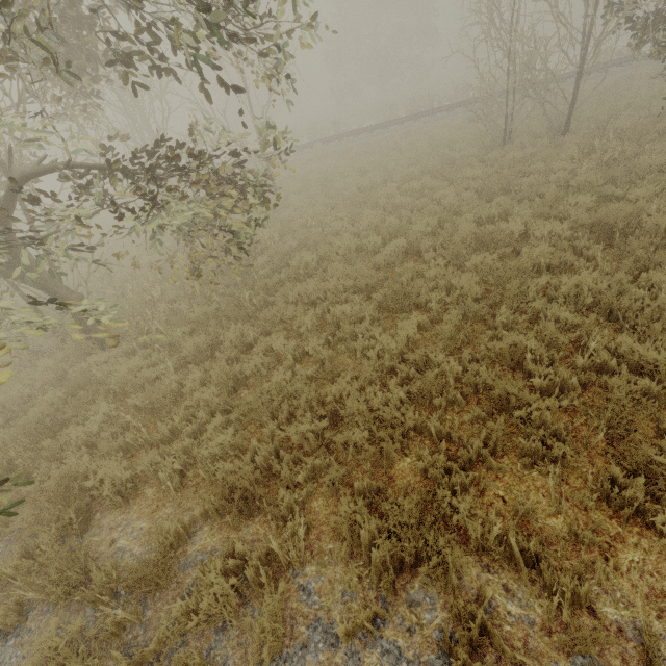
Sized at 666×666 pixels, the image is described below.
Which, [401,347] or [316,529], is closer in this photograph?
[316,529]

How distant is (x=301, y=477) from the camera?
407 cm

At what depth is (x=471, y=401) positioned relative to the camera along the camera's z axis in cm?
433

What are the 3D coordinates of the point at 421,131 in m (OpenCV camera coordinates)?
(5.13, -11.61, 19.20)

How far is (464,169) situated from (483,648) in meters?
13.0

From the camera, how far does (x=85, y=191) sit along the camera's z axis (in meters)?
5.24

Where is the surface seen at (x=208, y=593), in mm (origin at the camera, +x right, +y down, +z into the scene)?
(-1133, 2376, 3035)

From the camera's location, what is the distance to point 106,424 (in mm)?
5836

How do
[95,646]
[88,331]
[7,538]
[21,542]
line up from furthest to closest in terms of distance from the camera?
[88,331], [7,538], [21,542], [95,646]

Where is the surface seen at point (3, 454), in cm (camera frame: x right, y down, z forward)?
(-531, 196, 537)

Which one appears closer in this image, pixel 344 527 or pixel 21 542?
pixel 344 527

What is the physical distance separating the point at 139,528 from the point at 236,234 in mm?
5010

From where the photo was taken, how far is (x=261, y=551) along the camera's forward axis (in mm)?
3629

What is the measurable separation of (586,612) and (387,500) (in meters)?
1.81

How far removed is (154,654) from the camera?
3.03 m

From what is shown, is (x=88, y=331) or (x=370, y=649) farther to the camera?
(x=88, y=331)

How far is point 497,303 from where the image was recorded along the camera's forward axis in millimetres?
5750

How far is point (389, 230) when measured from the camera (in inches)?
346

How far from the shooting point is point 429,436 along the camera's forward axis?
14.0 feet

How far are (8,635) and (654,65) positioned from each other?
95.9 feet

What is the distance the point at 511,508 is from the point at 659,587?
44.1 inches

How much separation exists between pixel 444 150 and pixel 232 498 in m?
15.6

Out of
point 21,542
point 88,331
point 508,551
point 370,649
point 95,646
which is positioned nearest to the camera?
point 370,649
